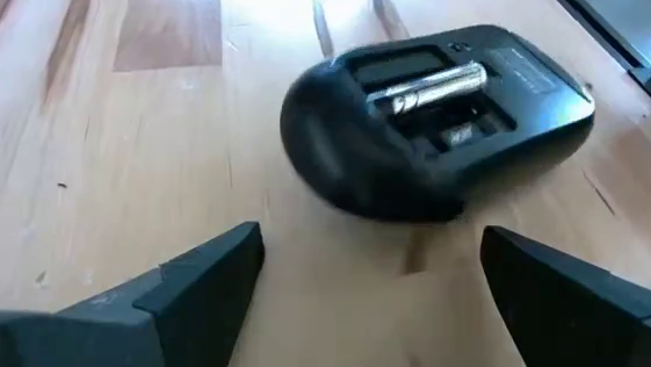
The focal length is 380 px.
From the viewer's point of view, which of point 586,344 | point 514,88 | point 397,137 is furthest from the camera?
point 514,88

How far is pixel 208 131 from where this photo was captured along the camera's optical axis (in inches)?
5.28

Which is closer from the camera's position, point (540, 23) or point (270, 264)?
point (270, 264)

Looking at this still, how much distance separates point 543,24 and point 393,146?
0.151 meters

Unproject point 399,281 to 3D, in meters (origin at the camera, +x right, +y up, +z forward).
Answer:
(0.021, -0.028, 0.106)

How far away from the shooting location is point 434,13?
0.185m

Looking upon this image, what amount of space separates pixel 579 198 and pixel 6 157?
191 mm

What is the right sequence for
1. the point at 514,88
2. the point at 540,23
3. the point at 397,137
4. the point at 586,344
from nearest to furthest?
the point at 586,344, the point at 397,137, the point at 514,88, the point at 540,23

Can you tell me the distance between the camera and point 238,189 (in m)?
0.121

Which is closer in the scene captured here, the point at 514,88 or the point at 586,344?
the point at 586,344

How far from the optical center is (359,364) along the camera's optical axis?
93 millimetres

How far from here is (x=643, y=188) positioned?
0.418 ft

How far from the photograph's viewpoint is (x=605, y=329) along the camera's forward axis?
0.201 feet

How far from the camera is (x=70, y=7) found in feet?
0.568

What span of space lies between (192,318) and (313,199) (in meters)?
0.059

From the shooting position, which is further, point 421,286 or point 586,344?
point 421,286

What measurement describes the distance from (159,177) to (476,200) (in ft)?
0.319

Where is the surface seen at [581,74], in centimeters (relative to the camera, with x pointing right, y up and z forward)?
(11.5, 4.9, 16.3)

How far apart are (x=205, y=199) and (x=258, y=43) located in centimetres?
8.1

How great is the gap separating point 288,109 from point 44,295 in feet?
0.263

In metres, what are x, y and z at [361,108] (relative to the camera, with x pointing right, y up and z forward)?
(0.009, 0.019, 0.095)

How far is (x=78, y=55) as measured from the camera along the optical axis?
15.4 cm

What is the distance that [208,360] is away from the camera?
0.076 meters
